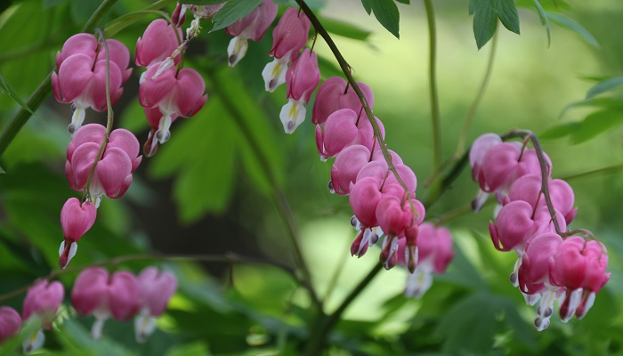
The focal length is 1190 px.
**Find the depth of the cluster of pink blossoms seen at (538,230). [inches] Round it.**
Roughly 15 in.

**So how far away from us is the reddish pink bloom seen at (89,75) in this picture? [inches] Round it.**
Roughly 15 in.

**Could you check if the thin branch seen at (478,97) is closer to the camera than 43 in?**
Yes.

